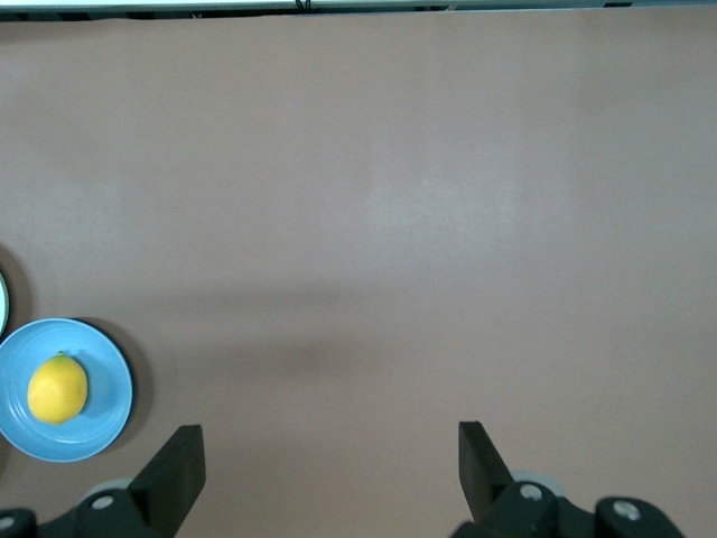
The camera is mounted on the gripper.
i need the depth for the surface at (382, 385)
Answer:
23.6 in.
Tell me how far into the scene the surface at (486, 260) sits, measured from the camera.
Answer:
23.1 in.
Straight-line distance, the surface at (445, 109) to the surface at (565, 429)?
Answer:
18.5 in.
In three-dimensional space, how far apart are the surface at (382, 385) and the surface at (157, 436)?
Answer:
12.9 in.
